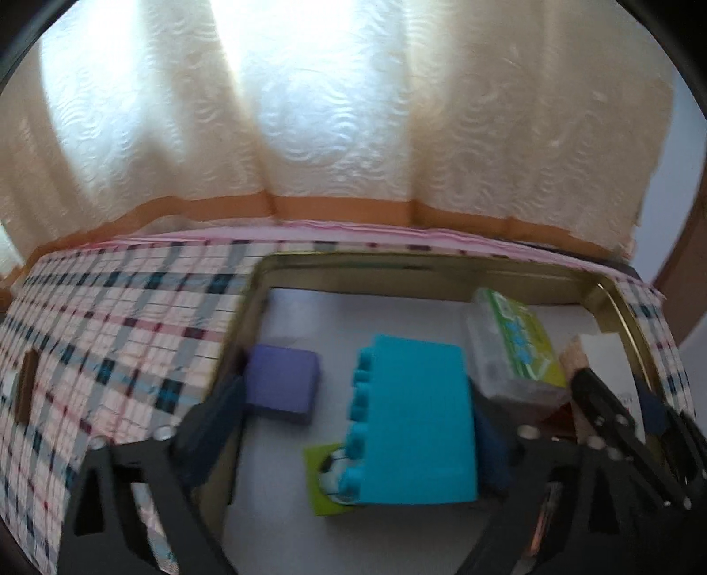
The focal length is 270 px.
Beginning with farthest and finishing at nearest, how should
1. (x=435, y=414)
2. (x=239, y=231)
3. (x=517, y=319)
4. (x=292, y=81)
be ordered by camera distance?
1. (x=239, y=231)
2. (x=292, y=81)
3. (x=517, y=319)
4. (x=435, y=414)

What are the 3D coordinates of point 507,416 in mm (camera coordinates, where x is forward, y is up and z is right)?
(73, -38, 54)

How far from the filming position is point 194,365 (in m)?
0.17

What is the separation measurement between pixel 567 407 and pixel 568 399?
0.64 inches

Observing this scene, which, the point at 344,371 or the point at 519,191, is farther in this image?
the point at 519,191

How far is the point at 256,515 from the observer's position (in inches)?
4.08

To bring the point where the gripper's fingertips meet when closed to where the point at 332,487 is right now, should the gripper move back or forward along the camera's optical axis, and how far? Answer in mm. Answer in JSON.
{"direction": "back", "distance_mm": 40}

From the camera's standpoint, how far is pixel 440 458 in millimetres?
71

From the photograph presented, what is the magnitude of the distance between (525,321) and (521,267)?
0.05m

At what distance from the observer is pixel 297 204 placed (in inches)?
10.19

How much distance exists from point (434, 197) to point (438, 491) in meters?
0.24

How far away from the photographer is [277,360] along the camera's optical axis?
0.469 ft

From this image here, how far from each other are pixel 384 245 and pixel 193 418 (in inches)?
8.18

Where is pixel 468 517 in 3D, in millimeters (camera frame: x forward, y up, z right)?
(98, -113, 65)

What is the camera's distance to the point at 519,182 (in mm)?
202

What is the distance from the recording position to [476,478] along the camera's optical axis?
65 mm

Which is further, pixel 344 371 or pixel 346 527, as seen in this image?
pixel 344 371

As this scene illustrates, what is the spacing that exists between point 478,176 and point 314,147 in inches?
5.87

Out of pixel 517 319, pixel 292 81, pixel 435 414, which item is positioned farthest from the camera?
pixel 292 81

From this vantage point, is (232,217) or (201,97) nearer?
(201,97)

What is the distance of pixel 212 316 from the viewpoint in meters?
0.20

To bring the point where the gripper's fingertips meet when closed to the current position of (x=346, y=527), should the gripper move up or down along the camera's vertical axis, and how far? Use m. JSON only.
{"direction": "down", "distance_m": 0.078}

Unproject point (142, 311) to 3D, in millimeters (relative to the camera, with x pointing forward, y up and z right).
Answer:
(201, -8, -190)

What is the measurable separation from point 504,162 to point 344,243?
17.1cm

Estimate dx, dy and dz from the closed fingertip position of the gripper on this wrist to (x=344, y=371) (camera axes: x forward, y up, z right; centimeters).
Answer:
(2.7, -0.6, 0.0)

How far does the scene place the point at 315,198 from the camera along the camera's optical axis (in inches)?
9.86

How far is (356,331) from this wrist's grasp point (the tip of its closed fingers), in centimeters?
4.6
